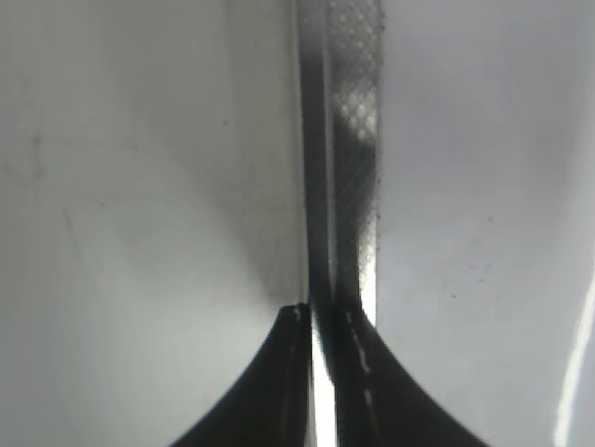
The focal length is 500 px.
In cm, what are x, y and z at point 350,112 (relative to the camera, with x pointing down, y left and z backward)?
(-2.4, -1.1, -10.7)

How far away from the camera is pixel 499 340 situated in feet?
0.418

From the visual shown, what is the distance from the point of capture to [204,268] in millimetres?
122

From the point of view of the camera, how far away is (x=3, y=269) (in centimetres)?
12.4

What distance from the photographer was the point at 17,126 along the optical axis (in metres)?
0.110

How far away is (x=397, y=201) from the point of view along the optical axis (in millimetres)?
115

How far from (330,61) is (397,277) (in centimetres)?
5.4

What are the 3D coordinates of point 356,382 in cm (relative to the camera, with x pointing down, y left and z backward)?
(2.7, -1.0, -8.5)

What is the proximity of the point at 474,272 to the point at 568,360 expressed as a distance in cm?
3.7

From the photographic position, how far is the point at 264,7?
10.0 centimetres

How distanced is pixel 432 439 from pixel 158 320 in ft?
0.263

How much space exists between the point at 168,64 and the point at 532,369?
116mm

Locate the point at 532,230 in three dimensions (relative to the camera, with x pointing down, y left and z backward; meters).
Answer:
(0.002, -0.054, -0.115)

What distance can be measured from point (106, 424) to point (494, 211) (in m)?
0.117

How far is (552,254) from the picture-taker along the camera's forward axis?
0.386ft

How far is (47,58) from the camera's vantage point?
0.105 m

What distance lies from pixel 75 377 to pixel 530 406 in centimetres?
12.2

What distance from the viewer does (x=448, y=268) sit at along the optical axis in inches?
4.72
